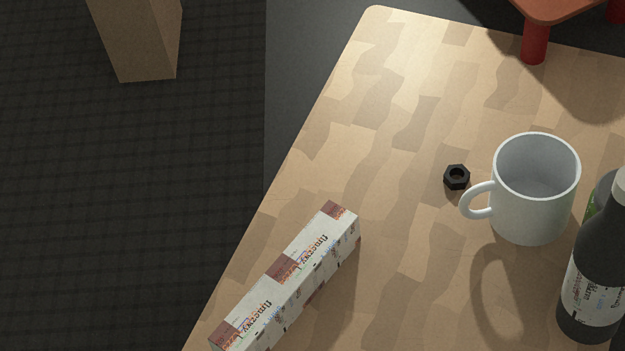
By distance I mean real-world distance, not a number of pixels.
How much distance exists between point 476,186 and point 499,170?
0.198 feet

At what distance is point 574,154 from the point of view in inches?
33.21

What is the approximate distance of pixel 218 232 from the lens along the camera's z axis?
6.654ft

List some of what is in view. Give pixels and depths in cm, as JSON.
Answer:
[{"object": "mug", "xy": [532, 177], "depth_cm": 92.2}, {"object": "nut", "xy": [458, 171], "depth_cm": 94.1}]

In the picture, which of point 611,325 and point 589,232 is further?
point 611,325

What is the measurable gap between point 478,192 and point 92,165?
1.529 metres

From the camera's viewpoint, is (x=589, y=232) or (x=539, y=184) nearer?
(x=589, y=232)

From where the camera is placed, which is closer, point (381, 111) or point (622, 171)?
point (622, 171)

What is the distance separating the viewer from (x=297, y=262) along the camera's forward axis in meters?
0.843

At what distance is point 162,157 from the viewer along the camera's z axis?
218.0cm

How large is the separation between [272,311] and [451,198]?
246mm

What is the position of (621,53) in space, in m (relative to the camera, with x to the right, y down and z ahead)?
(0.374, -0.147, 1.030)

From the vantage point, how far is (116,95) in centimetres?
232.4

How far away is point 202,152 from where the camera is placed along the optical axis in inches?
85.73

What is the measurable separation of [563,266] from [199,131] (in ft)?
4.841

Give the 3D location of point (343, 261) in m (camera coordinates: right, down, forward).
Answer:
(0.033, 0.091, 0.894)

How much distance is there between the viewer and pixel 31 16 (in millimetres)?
2551

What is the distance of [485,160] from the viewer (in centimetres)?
95.4
